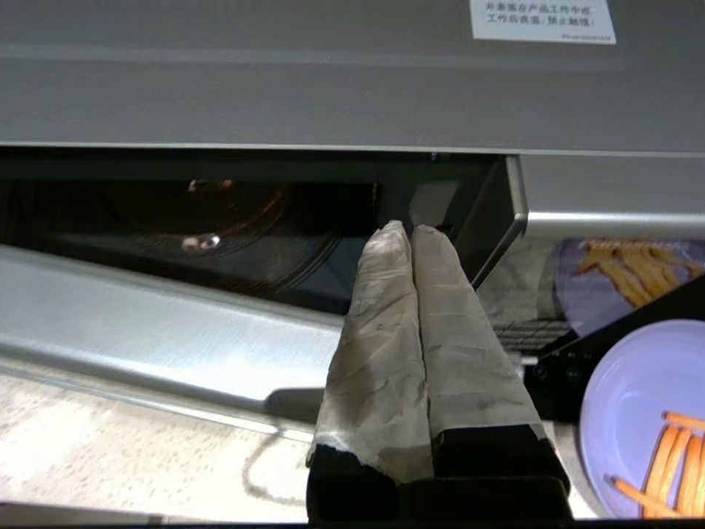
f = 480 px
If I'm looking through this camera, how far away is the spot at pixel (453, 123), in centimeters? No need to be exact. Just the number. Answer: 18
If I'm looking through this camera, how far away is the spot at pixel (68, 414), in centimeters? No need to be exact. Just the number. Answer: 41
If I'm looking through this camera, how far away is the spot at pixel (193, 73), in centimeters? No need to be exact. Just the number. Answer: 18
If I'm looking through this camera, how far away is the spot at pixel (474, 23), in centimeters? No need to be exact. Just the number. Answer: 21
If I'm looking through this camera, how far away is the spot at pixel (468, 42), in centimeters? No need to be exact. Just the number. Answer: 20
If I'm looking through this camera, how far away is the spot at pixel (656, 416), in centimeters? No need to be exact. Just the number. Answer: 41
